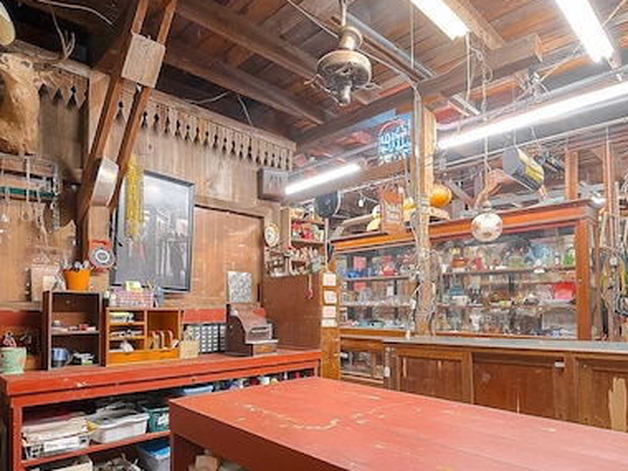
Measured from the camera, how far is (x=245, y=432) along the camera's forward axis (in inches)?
53.7

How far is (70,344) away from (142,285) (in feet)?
2.36

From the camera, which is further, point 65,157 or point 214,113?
point 214,113

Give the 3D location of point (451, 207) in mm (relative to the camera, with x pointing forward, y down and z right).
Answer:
(8153, -494, 2521)

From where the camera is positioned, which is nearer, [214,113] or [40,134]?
[40,134]

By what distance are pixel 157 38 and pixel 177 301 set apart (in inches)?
83.6

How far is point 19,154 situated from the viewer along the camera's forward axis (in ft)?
10.5

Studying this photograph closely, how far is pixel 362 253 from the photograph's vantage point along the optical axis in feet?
23.7

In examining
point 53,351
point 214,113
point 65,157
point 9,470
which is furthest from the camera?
point 214,113

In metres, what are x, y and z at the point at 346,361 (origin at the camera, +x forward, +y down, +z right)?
(6.51, 1.87, 0.48)

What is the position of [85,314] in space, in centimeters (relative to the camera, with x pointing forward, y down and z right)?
(324, 58, -167)

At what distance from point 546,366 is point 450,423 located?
196 cm

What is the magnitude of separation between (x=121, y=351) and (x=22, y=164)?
1.50 m

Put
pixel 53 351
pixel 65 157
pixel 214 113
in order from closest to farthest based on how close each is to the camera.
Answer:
1. pixel 53 351
2. pixel 65 157
3. pixel 214 113

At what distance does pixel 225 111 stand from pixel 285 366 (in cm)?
270

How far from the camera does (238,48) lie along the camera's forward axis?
12.7 feet

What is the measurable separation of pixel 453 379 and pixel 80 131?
3486mm

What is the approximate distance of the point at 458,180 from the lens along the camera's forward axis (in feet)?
25.1

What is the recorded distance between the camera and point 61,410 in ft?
9.58

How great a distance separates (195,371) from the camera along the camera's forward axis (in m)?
3.16

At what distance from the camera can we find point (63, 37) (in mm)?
3467

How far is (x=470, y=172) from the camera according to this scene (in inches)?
281

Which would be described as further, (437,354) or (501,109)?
(501,109)
